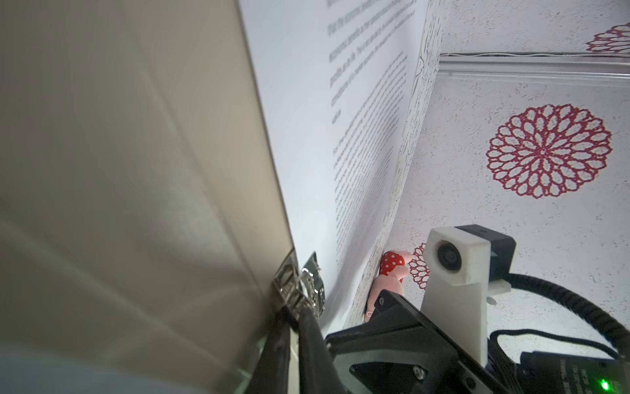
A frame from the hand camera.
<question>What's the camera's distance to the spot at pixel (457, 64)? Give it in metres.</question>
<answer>approx. 0.564 metres</answer>
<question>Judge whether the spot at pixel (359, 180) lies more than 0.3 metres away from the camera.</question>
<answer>no</answer>
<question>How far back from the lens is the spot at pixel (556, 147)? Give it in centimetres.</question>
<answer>approx. 51.4 centimetres</answer>
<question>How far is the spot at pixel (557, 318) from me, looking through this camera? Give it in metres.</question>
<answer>approx. 0.555 metres</answer>
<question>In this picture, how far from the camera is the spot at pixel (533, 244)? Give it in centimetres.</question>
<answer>approx. 55.7 centimetres</answer>
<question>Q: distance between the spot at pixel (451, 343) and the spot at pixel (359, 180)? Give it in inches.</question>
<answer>approx. 5.1 inches</answer>
